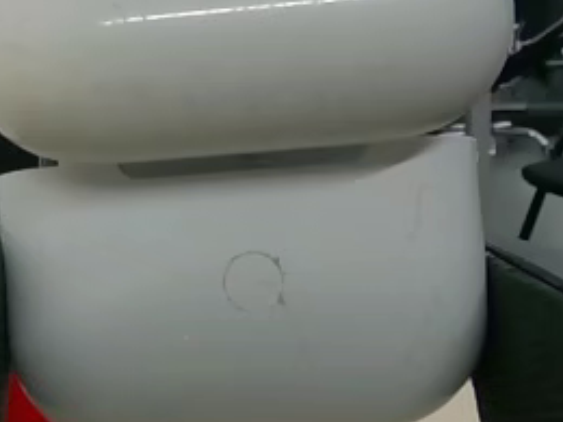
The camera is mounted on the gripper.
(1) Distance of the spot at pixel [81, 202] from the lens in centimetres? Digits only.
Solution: 8.5
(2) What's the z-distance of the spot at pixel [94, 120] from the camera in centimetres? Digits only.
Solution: 7.9
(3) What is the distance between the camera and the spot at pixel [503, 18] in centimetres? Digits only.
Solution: 8.4
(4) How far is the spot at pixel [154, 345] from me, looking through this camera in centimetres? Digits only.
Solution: 8.3
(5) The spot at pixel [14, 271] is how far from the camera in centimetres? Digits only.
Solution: 8.7
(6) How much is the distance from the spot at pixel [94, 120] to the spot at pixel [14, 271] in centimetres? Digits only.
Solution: 2.0
